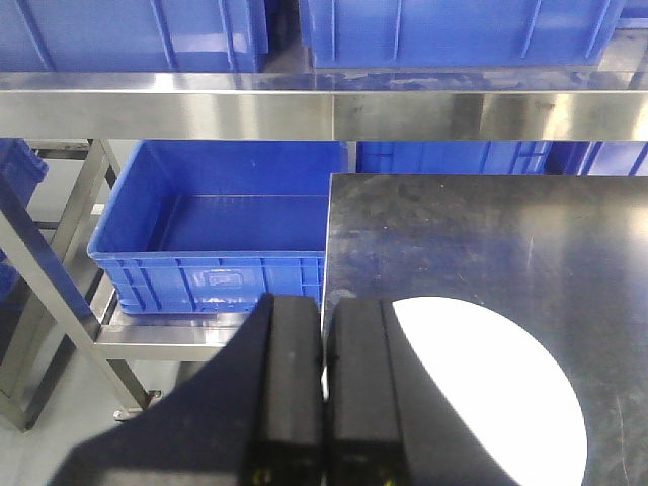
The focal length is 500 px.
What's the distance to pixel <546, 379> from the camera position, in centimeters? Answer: 37.5 centimeters
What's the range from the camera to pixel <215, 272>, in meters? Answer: 0.839 meters
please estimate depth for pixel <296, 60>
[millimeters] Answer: 543 millimeters
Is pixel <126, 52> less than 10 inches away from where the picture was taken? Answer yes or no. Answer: no
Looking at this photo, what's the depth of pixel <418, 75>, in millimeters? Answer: 508 millimeters
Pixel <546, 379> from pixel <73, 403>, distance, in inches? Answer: 46.7 inches
